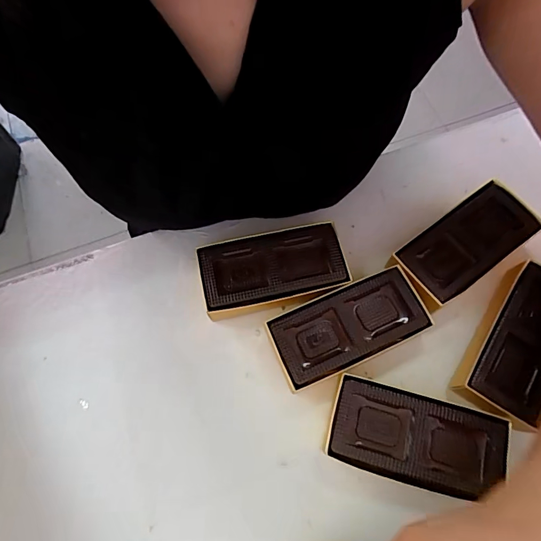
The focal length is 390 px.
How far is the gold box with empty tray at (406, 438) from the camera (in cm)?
27.2
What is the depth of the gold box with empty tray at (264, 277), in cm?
32.3
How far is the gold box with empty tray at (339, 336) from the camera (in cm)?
30.1
